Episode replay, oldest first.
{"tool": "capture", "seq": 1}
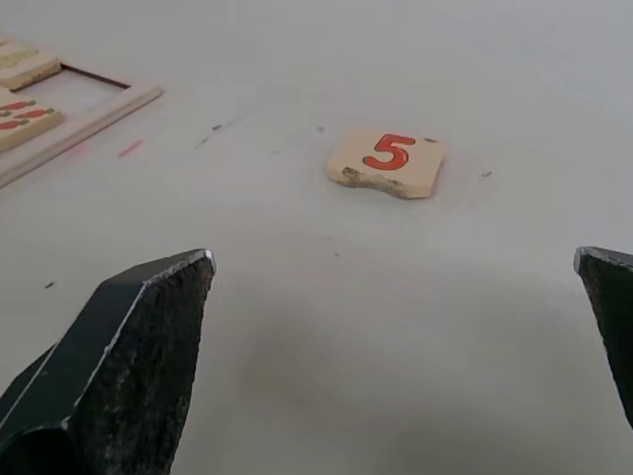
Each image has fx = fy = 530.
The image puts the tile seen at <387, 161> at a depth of 170 millimeters.
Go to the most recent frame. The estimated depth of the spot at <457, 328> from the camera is 124 millimeters.
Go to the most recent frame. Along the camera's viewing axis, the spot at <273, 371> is 116 millimeters out.
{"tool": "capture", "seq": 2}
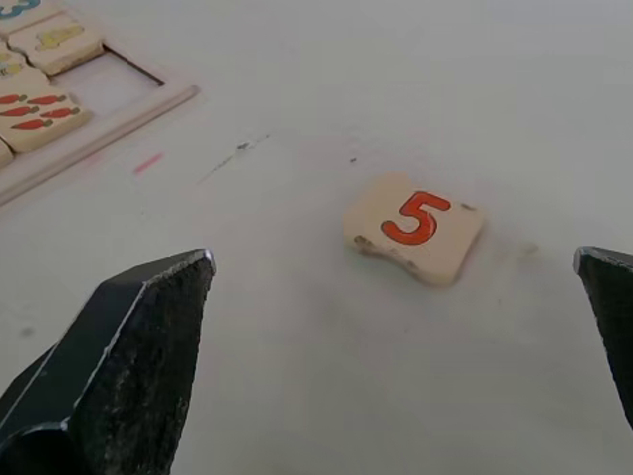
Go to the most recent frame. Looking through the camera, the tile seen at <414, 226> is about 147 millimeters away.
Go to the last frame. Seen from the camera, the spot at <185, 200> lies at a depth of 165 millimeters.
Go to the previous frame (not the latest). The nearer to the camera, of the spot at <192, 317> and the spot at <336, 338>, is the spot at <192, 317>.
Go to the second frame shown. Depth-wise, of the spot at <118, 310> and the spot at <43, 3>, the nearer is the spot at <118, 310>.
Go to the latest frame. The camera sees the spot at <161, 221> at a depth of 160 millimeters.
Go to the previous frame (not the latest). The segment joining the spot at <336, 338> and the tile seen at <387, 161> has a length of 69 millimeters.
